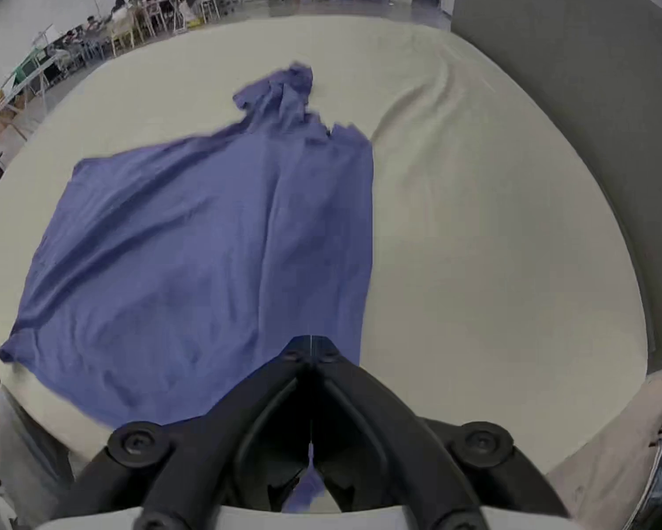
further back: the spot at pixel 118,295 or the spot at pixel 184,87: The spot at pixel 184,87
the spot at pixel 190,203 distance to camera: 0.279 metres
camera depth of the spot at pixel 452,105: 0.399 metres
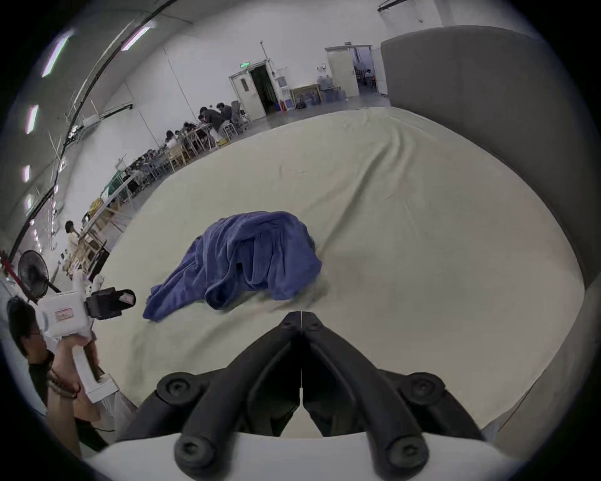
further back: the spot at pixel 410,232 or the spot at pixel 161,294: The spot at pixel 161,294
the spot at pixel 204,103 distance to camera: 4.924 metres
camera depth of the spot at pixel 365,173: 0.404 metres
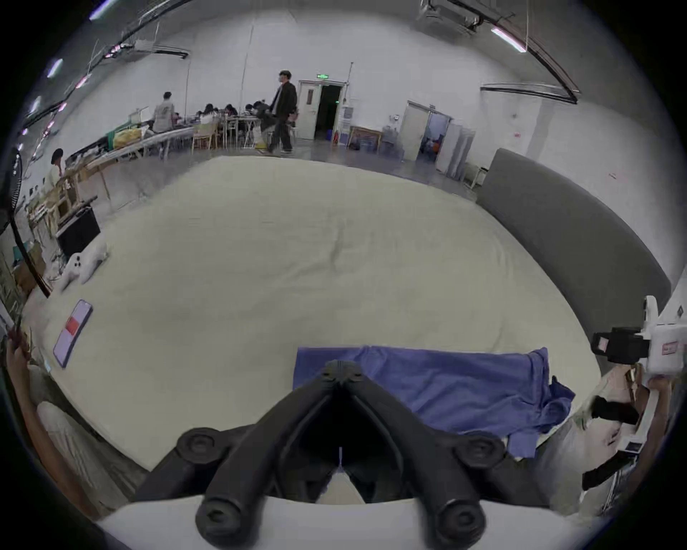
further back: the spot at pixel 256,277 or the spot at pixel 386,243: The spot at pixel 386,243
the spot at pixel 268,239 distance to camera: 0.471 metres
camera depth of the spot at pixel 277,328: 0.305 metres
